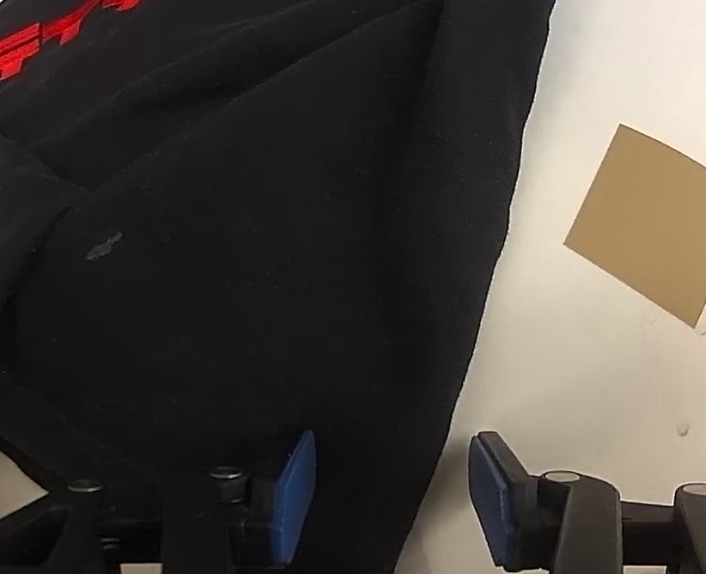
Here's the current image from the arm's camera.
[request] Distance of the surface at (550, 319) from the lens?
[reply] It's 16.1 cm away.
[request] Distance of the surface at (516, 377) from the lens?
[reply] That's 15.8 cm.
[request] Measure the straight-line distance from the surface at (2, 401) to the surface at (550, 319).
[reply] About 18.1 cm apart.
